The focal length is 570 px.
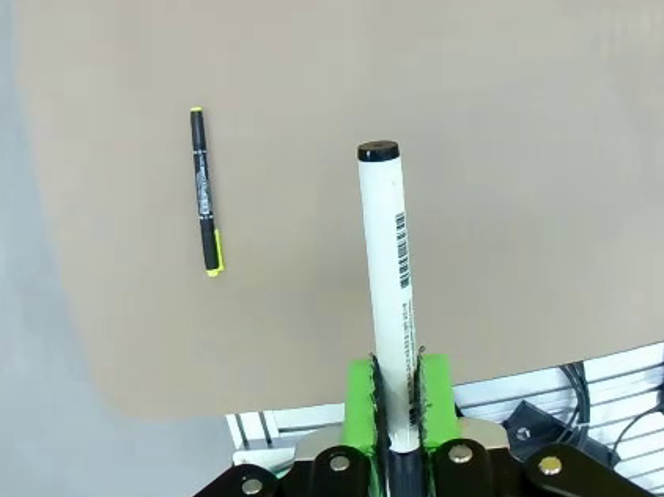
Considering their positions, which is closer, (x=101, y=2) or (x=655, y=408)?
(x=101, y=2)

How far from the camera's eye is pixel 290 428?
0.638 m

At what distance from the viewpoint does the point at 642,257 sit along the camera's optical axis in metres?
0.404

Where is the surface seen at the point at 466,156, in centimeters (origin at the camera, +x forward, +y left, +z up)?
(41.1, -10.0, 6.8)

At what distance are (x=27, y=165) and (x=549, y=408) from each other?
1.445 meters

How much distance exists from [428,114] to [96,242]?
301mm

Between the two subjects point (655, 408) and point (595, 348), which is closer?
point (595, 348)

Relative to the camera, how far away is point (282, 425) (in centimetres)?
64.0

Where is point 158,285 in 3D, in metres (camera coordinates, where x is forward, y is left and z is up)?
(0.472, 0.149, -0.032)

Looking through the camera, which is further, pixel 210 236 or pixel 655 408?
pixel 655 408

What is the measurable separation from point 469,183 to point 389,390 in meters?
0.301

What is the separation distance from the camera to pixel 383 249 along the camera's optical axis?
4.91 inches

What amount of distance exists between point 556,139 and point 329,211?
0.594ft

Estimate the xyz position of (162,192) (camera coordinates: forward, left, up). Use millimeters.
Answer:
(453, 139, 45)

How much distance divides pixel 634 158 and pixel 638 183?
20mm

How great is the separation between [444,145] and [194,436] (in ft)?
4.562

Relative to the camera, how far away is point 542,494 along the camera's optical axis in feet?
0.312

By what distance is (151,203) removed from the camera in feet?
1.499

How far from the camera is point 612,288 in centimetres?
41.4

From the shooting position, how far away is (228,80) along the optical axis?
0.426 m

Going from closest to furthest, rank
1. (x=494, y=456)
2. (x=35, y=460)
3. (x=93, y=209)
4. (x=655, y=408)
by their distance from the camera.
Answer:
(x=494, y=456)
(x=93, y=209)
(x=655, y=408)
(x=35, y=460)

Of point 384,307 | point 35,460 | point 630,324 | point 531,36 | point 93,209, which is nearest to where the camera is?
point 384,307

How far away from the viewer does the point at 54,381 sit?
158.2 cm
